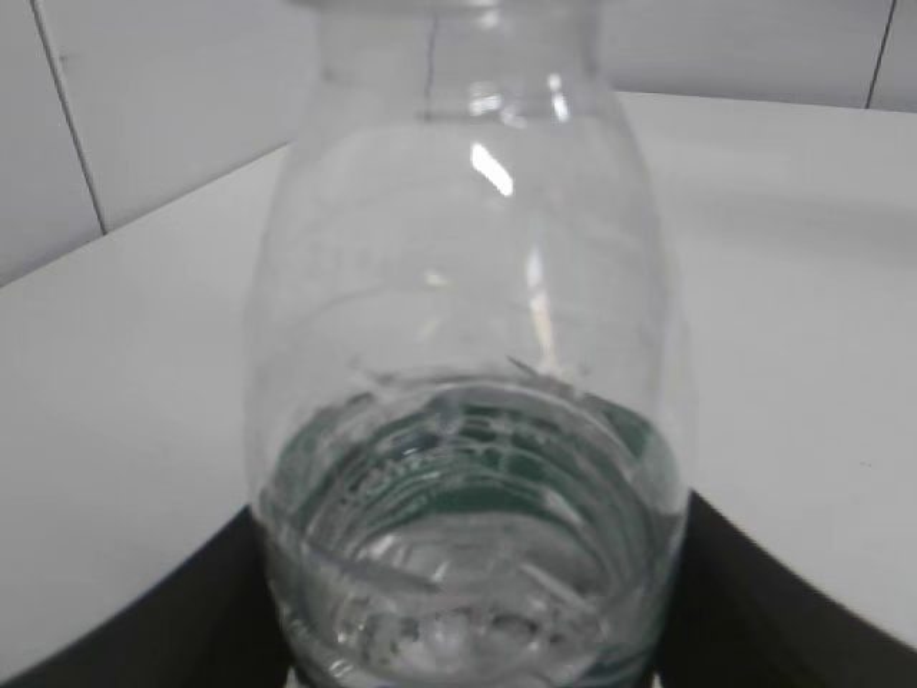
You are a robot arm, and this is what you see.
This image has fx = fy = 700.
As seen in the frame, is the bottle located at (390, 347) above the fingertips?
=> Yes.
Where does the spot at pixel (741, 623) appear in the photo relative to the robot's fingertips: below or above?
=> In the photo, the spot at pixel (741, 623) is below the robot's fingertips.
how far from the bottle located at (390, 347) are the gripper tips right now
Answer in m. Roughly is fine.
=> The bottle located at (390, 347) is 0.17 metres away.
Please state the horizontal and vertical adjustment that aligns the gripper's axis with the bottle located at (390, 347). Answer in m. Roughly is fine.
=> It's 0.03 metres left and 0.04 metres down in the gripper's frame.
